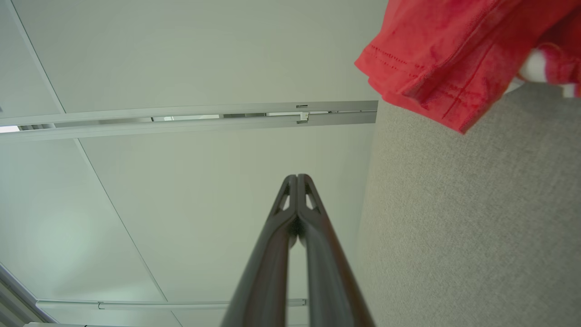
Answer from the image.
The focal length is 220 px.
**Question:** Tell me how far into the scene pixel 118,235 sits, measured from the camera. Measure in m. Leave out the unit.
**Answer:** 0.508

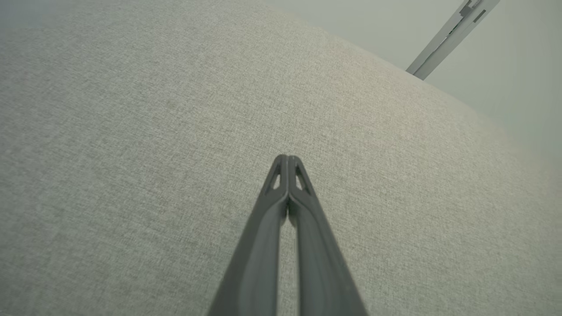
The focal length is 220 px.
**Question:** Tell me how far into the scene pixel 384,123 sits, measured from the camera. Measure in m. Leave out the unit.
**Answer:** 0.232

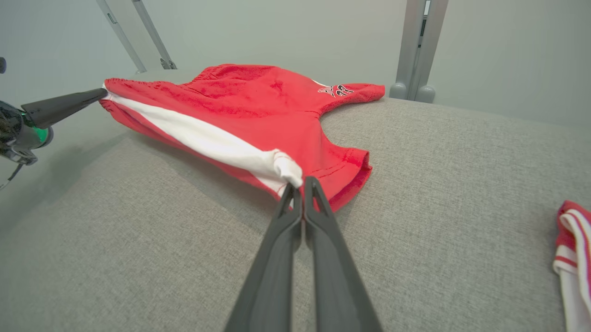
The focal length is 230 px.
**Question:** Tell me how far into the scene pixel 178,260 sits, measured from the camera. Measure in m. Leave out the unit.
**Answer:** 0.172

